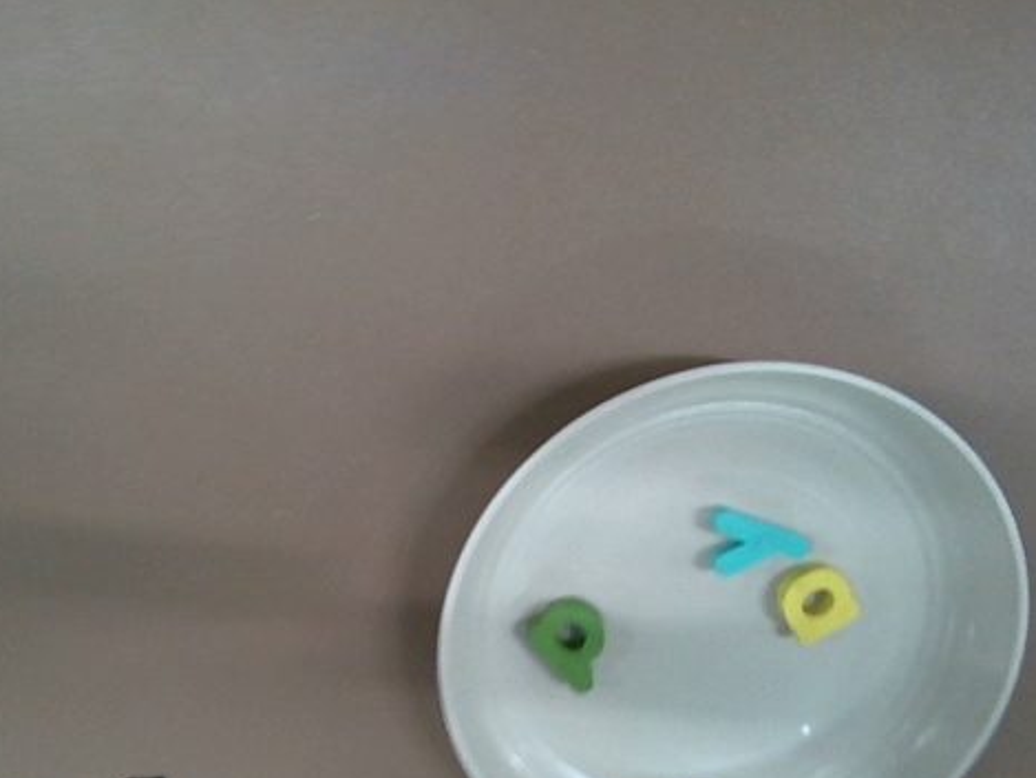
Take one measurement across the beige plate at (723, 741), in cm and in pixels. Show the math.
Actual size: about 19.7 cm
Edge pixels: (437, 654), (1027, 599)
Size in the image = sqrt((1027 - 437)^2 + (654 - 599)^2) = 593 px
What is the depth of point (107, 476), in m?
0.29
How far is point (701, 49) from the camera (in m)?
0.25
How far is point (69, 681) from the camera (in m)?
0.31
